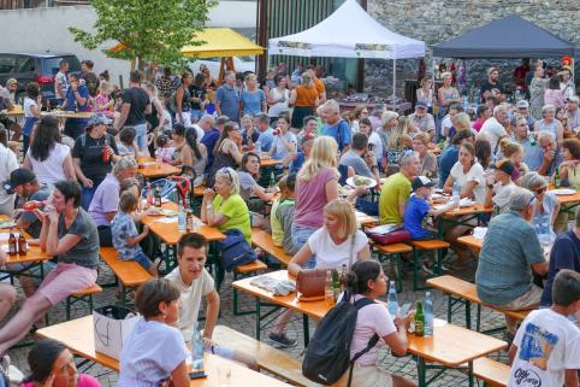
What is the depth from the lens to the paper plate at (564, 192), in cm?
1120.3
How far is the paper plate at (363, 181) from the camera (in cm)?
1133.6
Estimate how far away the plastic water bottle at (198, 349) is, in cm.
636.3
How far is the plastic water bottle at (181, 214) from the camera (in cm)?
974.2
